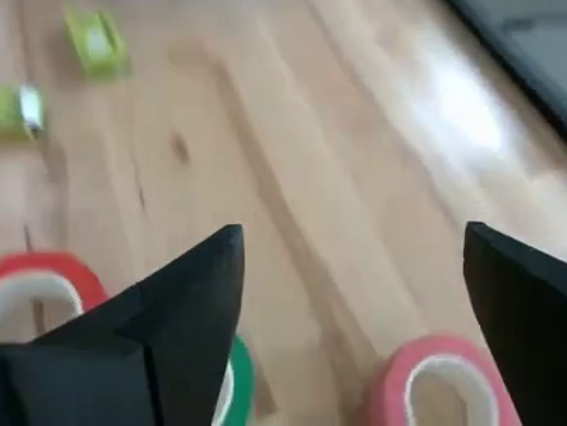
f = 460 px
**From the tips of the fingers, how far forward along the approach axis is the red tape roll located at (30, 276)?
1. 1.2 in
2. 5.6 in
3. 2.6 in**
3

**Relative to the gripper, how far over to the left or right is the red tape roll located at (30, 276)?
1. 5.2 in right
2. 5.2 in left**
2

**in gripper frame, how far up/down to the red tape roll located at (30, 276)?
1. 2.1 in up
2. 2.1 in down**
2

